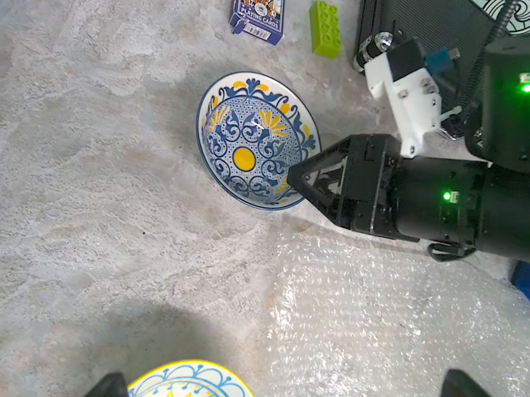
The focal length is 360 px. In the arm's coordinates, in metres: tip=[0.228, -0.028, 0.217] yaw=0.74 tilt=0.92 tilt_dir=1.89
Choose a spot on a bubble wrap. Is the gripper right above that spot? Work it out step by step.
Bubble wrap: at (381, 316)
Going straight down, the gripper lands at: (153, 340)
Offset right in the image ≈ 0.227 m
Offset up in the image ≈ 0.015 m
Image right, in the arm's axes = (cos(yaw), sin(yaw)) = (cos(0.74), sin(0.74)) = (0.738, 0.674)
Image up, in the arm's axes = (-sin(yaw), cos(yaw)) = (-0.674, 0.738)
Move = offset right × image right + offset up × image up = 0.227 × (0.738, 0.674) + 0.015 × (-0.674, 0.738) = (0.157, 0.164) m
Goal = tip + move = (0.228, -0.028) + (0.157, 0.164) = (0.385, 0.136) m
Length of the move = √(0.157² + 0.164²) = 0.227 m
Lined up (within 0.02 m)? 0.227 ≥ 0.02, so no
